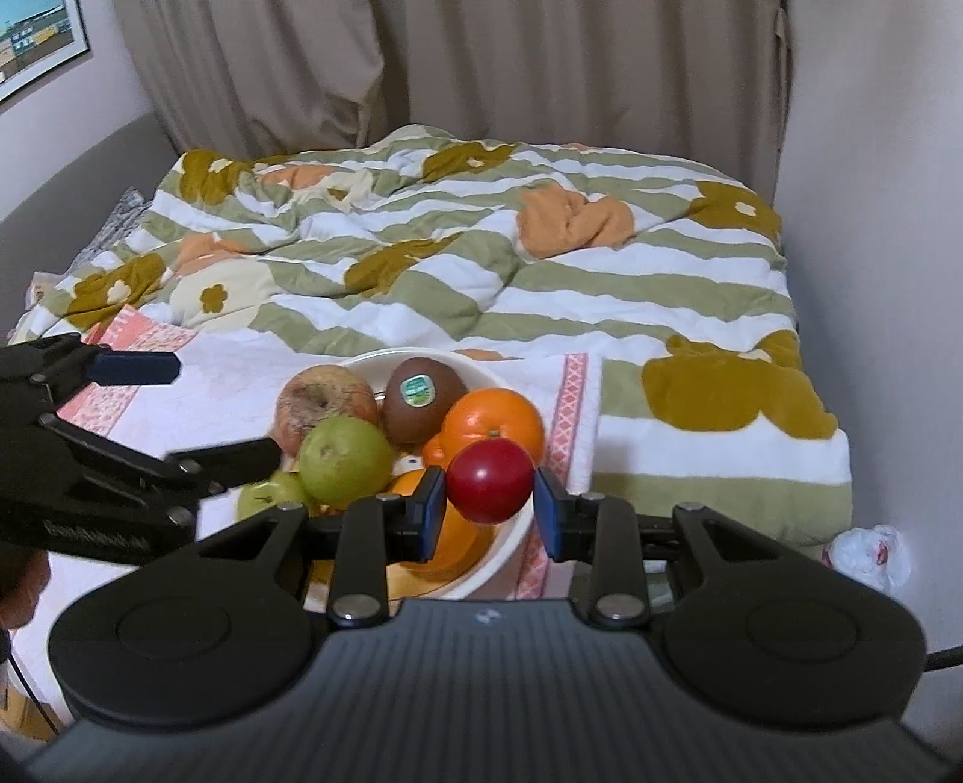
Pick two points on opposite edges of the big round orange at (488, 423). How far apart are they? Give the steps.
True size ≈ 5.6 cm
Endpoints: (443, 421), (543, 427)
Size in the image = √((543 − 443)² + (427 − 421)²) = 100 px
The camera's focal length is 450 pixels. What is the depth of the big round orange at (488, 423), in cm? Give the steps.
Depth = focal length × true size ÷ size in the image = 450 × 5.6 ÷ 100 = 25.2 cm
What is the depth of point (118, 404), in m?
0.39
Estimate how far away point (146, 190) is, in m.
1.24
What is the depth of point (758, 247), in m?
0.68
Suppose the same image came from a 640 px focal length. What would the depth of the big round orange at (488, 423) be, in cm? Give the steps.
Depth = focal length × true size ÷ size in the image = 640 × 5.6 ÷ 100 = 35.8 cm
